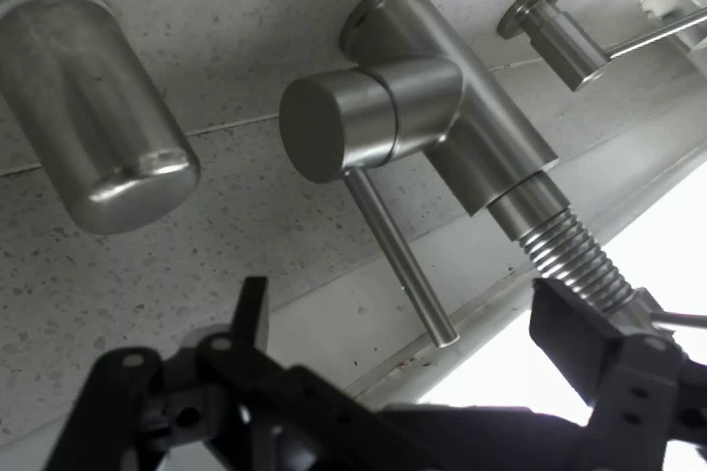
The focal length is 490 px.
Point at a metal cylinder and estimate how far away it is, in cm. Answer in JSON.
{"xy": [108, 142], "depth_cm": 14.0}
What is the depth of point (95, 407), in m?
0.091
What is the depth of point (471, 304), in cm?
27.8
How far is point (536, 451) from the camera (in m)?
0.083
